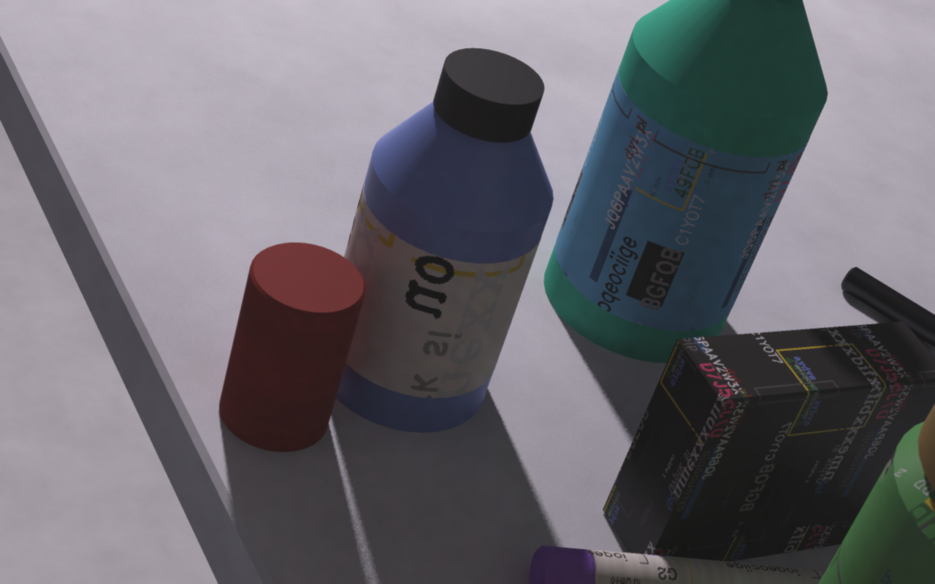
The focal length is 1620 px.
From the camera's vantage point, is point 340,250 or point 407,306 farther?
point 340,250

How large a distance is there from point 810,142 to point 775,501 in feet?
0.94

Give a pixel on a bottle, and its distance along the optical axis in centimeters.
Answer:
(445, 244), 46.8 centimeters

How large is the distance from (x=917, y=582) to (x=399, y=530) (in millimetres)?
181

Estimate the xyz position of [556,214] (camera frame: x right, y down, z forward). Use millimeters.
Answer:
(35, -30, 633)

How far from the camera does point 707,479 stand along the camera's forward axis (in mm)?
467

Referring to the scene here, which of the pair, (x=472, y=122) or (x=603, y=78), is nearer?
(x=472, y=122)

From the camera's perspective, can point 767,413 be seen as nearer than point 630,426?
Yes

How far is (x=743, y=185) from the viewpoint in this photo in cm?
53.0

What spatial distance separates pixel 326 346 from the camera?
46.6 cm

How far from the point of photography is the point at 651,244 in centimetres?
54.5

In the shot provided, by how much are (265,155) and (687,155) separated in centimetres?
17.2

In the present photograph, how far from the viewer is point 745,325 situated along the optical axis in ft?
1.99

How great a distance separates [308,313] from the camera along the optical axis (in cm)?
45.6

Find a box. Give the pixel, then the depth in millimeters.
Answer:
[768, 439], 466 millimeters

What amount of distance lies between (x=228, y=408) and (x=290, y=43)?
9.52 inches

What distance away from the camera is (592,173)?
0.56 m

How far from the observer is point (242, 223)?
1.887 ft

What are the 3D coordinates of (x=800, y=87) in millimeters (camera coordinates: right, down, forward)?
(107, -66, 520)
